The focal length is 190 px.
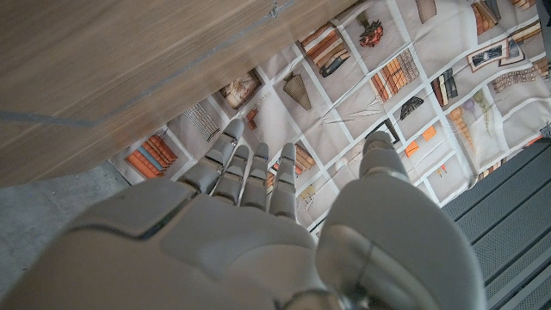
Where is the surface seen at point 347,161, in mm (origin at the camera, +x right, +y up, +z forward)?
(267, 1, 744)

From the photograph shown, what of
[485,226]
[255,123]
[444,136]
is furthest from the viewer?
[485,226]

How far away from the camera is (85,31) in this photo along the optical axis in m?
0.204

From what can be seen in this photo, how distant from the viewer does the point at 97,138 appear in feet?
1.435

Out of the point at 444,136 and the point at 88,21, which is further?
the point at 444,136

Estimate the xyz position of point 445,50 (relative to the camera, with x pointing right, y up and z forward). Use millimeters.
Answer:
(618, 382, 710)

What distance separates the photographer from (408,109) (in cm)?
74.1

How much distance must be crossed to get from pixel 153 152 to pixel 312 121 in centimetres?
57.0

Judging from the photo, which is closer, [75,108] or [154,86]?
[75,108]

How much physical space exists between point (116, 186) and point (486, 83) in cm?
142.0

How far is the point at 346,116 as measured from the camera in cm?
71.8

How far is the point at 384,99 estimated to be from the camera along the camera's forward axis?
723mm

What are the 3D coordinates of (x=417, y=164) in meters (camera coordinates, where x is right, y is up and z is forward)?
(0.564, -0.012, 0.781)

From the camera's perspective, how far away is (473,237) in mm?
1305

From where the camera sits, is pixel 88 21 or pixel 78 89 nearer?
pixel 88 21

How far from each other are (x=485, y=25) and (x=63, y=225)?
4.605ft

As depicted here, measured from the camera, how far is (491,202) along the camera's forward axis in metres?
1.396

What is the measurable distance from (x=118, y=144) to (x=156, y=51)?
385 millimetres

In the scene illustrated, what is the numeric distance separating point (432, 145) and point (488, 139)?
246mm

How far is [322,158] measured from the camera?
732 mm

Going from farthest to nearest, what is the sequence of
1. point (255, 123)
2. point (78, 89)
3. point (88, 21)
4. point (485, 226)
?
point (485, 226) > point (255, 123) > point (78, 89) > point (88, 21)

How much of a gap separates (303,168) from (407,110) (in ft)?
1.492

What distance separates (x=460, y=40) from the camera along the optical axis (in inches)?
27.33
